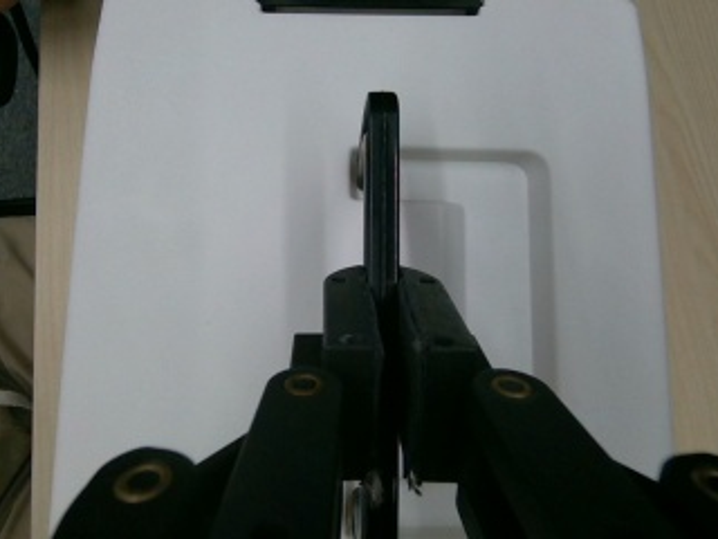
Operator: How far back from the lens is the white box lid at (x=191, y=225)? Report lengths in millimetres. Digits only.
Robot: 135
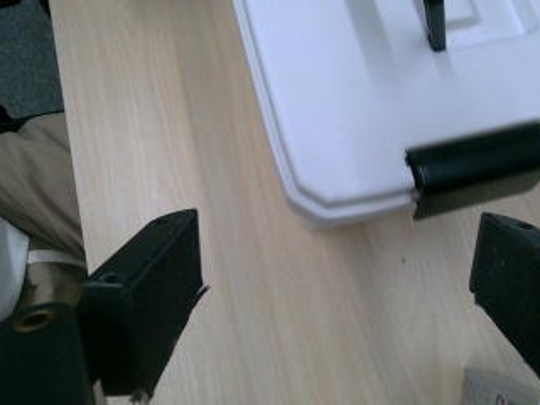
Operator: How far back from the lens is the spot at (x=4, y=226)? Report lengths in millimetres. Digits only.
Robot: 368
